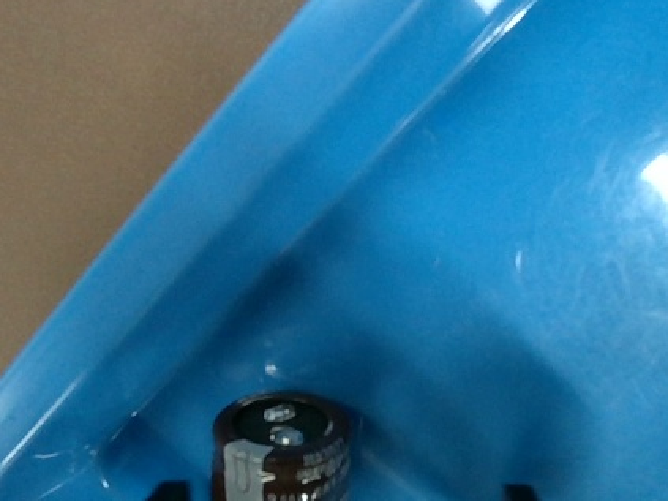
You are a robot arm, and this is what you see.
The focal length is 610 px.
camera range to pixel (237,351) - 148mm.
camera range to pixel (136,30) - 138mm.
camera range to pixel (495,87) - 122mm.
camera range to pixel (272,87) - 104mm.
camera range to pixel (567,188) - 124mm.
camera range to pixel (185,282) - 120mm.
